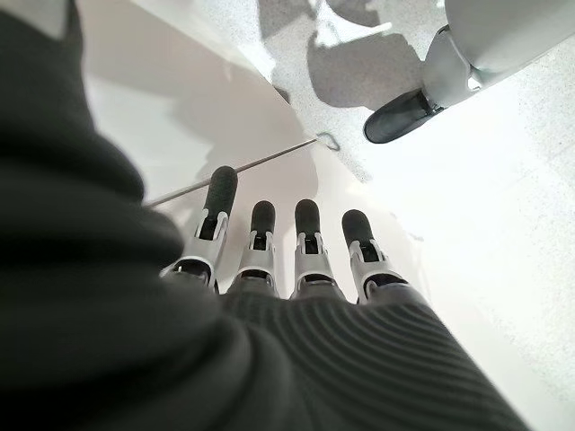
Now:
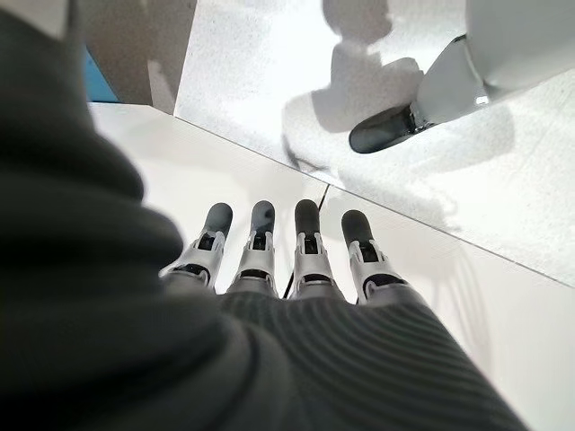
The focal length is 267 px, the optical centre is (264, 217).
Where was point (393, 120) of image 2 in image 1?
[408, 104]
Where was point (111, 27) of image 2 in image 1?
out of view
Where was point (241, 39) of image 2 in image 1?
out of view
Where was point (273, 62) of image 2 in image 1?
out of view
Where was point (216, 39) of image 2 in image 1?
out of view
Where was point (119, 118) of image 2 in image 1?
out of view
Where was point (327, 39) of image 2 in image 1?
out of view
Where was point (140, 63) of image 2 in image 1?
out of view
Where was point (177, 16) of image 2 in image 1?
out of view
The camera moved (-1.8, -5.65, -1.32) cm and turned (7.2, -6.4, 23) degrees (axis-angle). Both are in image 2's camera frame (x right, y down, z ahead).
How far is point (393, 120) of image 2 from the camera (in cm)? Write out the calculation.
Same point in image 1: (408, 104)
Lens distortion: small
Without the rotation = (408, 104) rotated by (-7.2, 6.4, -23) degrees = (388, 84)
Parallax in y = 84 - 120 = -36 px
Pixels from centre = 84 - 217 = -133 px
Depth = (focal length * move down - pixels from centre * move ahead) / parallax = (267 * (-5.65) - (-133) * (-1.32)) / (-36) = (-1508.55 - 175.56) / (-36) = -1684.11 / (-36) = 46.8 cm
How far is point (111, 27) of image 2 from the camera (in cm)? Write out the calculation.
Same point in image 1: out of view, so can't triangulate
Depth ≈ 58.7 cm
